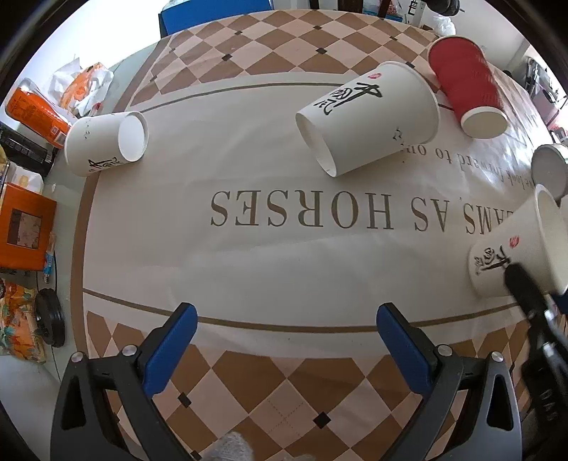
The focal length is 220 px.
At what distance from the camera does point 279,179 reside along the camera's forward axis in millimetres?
166

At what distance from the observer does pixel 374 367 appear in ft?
0.448

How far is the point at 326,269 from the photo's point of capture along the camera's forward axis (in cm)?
15.2

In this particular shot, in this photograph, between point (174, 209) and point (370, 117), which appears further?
point (174, 209)

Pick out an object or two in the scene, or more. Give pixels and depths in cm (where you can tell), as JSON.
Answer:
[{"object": "red ribbed cup", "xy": [468, 92]}, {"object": "small white cup", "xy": [106, 142]}, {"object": "large white cup", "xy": [369, 117], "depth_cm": 11.0}]

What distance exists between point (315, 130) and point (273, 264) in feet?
0.314

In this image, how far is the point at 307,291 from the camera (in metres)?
0.151

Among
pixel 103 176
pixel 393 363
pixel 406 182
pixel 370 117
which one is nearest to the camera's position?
pixel 370 117

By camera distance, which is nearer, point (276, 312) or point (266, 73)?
point (276, 312)

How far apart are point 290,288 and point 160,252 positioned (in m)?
0.113

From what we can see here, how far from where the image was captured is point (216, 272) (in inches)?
6.23

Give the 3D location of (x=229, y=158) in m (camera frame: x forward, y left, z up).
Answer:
(0.174, 0.048, 0.070)

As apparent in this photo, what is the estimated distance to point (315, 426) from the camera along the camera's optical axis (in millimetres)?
130

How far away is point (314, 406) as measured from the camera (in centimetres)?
13.5

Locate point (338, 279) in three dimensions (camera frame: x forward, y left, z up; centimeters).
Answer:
(15.0, -3.8, -2.8)

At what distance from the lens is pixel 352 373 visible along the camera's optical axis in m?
0.137

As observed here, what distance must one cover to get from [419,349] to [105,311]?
0.260m

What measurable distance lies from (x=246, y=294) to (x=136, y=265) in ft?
0.359
